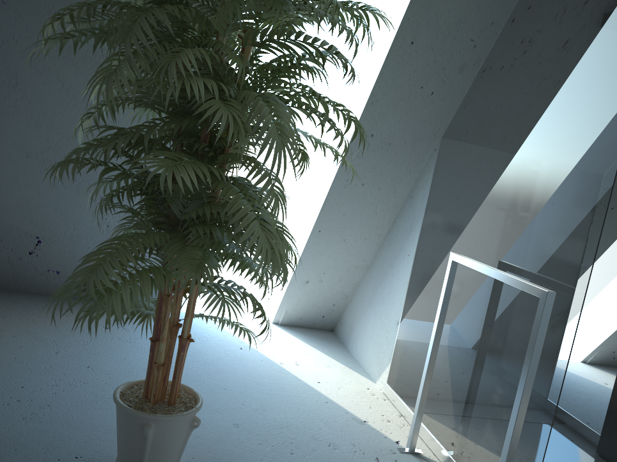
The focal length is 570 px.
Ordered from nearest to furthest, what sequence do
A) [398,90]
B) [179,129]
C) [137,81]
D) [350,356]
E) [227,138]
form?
[137,81] → [227,138] → [179,129] → [398,90] → [350,356]

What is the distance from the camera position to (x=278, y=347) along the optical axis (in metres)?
3.39

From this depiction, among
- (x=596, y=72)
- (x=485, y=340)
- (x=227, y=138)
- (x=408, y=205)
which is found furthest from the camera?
(x=408, y=205)

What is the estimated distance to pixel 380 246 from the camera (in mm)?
3386

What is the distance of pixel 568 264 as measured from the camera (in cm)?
181

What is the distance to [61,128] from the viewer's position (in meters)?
2.67

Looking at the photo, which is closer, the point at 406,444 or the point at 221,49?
the point at 221,49

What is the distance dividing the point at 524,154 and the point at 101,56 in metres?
1.79

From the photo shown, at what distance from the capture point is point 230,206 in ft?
4.74

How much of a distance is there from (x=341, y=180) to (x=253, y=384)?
1132mm

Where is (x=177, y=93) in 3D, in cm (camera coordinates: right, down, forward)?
(-30, -31, 130)

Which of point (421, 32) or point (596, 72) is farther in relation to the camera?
point (421, 32)

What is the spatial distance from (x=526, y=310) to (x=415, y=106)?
1166 mm

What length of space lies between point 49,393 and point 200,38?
1.51 m

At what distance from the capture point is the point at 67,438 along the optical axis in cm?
198

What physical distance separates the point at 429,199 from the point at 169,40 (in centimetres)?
162

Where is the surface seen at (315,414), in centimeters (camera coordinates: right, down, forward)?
(3, 83, 257)

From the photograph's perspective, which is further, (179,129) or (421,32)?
(421,32)

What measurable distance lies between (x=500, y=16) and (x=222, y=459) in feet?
6.92

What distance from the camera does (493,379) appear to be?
82.6 inches

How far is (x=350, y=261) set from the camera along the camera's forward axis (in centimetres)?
347

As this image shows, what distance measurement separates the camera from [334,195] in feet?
10.1

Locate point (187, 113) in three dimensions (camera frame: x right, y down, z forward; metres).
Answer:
(-0.36, -0.35, 1.68)
